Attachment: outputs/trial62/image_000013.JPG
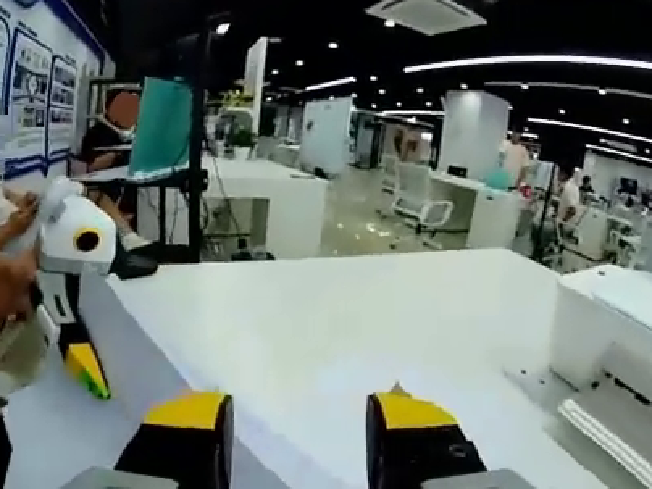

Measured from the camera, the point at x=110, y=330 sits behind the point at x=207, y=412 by 127mm.
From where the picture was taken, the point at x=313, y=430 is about 292mm away.
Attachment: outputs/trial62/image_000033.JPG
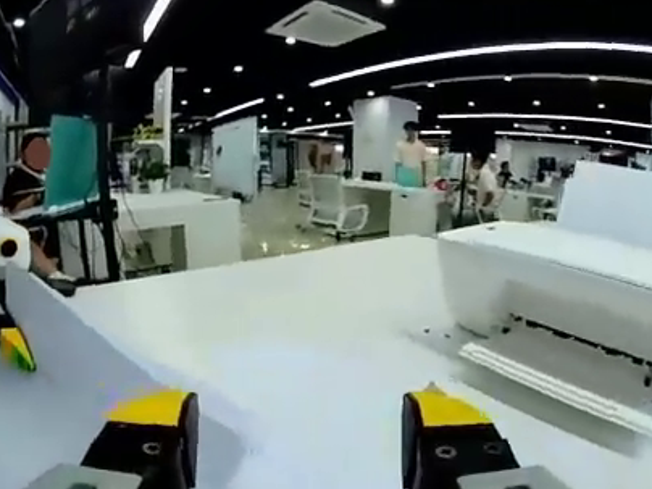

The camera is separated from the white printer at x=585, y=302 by 306mm.
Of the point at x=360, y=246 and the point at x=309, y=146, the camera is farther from the point at x=309, y=146.
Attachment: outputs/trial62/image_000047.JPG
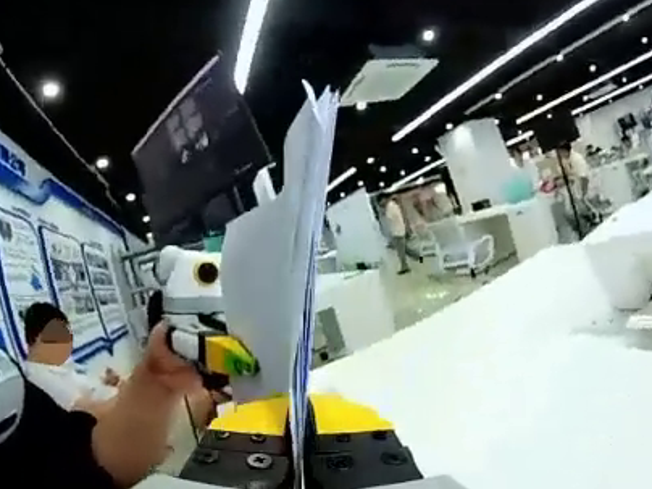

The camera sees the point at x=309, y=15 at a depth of 2391mm.
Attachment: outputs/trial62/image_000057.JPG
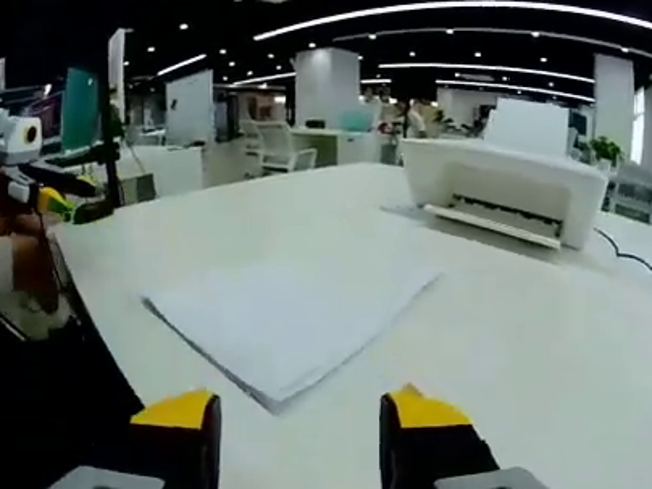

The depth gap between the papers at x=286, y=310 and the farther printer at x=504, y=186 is 249mm.
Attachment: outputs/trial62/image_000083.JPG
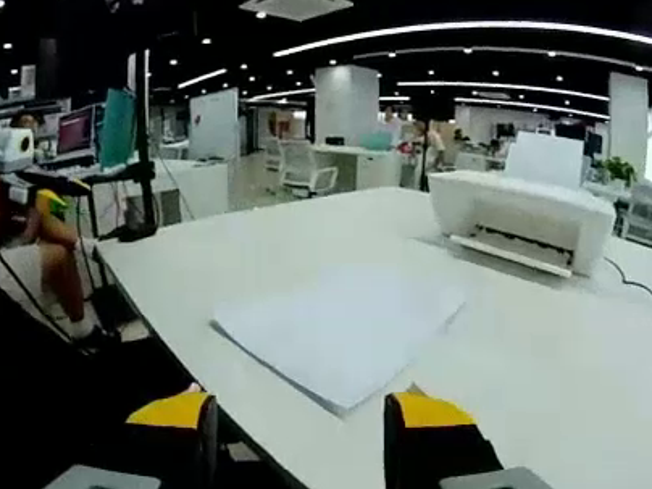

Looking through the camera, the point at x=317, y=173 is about 3572mm away.
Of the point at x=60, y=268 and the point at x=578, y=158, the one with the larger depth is the point at x=60, y=268.
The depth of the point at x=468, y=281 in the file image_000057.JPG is 400mm.
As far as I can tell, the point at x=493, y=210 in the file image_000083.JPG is 667mm from the camera.
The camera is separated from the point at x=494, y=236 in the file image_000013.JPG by 3335mm.
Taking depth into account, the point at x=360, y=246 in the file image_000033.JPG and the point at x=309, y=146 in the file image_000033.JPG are 4655mm apart.
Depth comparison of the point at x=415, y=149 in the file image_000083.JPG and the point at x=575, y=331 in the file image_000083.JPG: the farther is the point at x=415, y=149 in the file image_000083.JPG.
